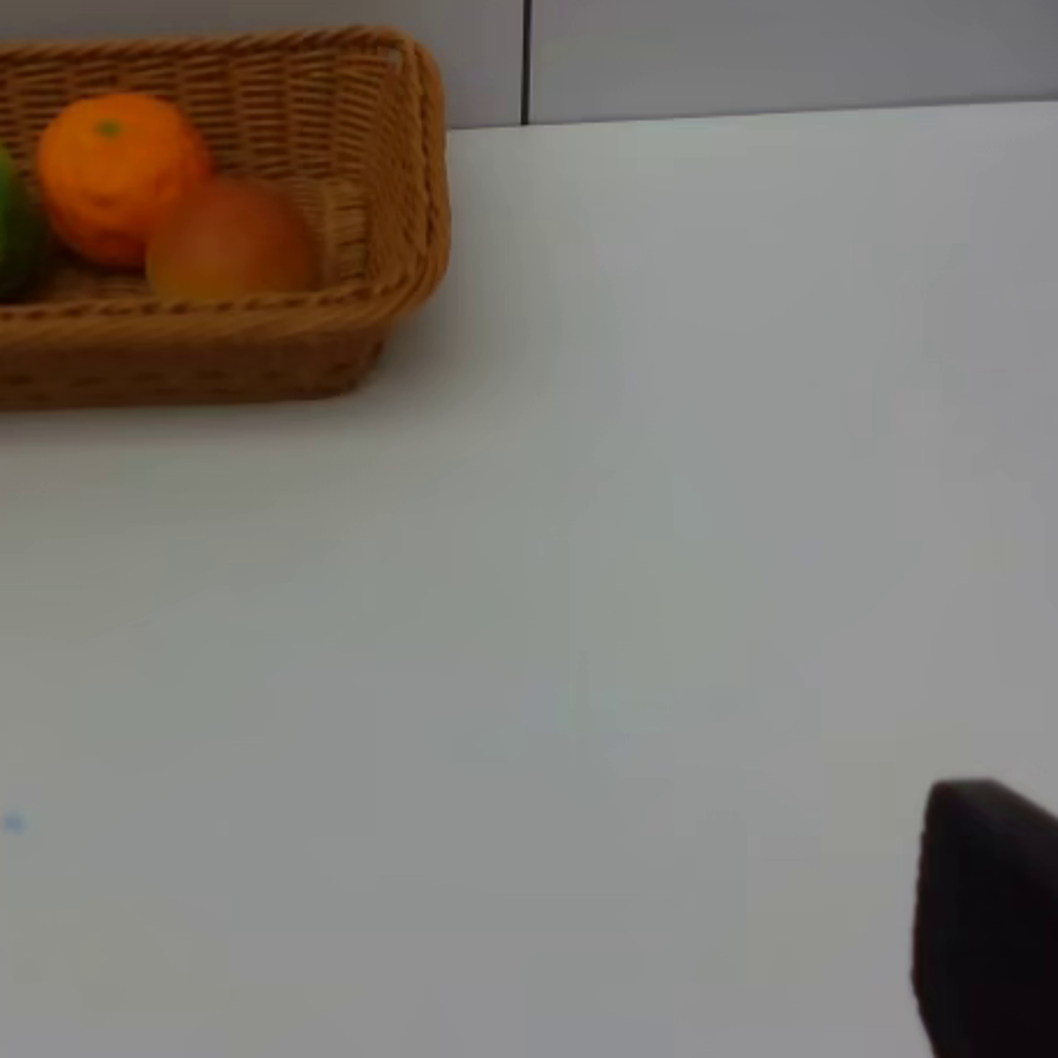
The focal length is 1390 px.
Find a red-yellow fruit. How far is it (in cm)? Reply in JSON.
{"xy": [234, 237], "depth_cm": 51.8}
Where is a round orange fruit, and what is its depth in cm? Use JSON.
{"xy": [123, 156], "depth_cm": 55.3}
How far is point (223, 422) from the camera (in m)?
0.540
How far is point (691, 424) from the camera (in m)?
0.522
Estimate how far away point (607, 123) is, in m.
0.661
